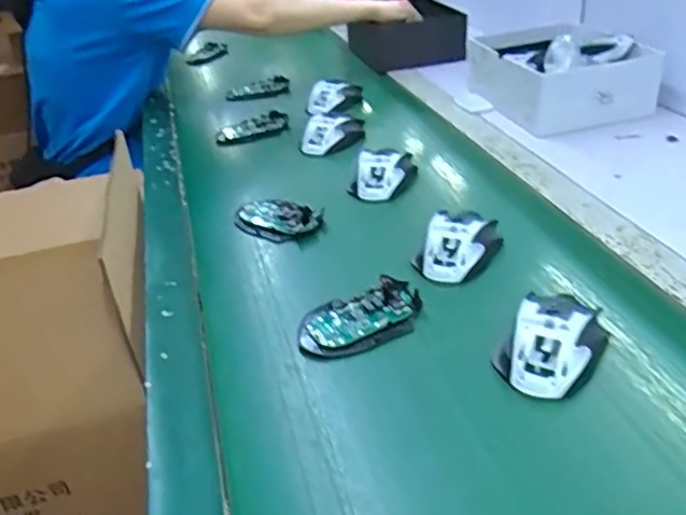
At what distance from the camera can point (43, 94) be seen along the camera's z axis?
115.9cm

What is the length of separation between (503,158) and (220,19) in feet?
1.785

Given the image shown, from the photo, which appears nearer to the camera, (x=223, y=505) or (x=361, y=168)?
(x=223, y=505)

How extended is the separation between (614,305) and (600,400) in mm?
121

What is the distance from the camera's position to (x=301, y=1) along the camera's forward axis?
106.6 cm

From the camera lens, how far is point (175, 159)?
928 mm

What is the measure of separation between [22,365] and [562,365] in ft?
1.689

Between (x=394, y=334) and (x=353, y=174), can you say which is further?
(x=353, y=174)

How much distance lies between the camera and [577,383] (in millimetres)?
470

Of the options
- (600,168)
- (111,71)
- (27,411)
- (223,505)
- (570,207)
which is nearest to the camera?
(223,505)

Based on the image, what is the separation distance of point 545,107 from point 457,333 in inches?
18.06

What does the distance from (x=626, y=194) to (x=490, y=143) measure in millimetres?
205

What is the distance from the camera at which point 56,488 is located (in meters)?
0.665

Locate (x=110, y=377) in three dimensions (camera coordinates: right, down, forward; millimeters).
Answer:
(-239, 124, 646)

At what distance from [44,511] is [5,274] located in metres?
0.263

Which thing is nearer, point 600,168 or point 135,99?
point 600,168

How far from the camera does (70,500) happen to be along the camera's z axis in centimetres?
67.9

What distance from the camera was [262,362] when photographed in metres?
0.537

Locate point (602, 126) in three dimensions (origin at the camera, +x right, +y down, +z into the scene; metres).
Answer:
(0.359, -0.181, 0.869)

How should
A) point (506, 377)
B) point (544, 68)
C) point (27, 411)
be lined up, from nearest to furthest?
point (506, 377)
point (27, 411)
point (544, 68)

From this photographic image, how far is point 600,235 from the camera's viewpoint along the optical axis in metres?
0.646

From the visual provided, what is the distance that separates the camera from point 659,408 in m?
0.448

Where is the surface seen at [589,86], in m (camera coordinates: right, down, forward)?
(0.338, -0.234, 0.863)
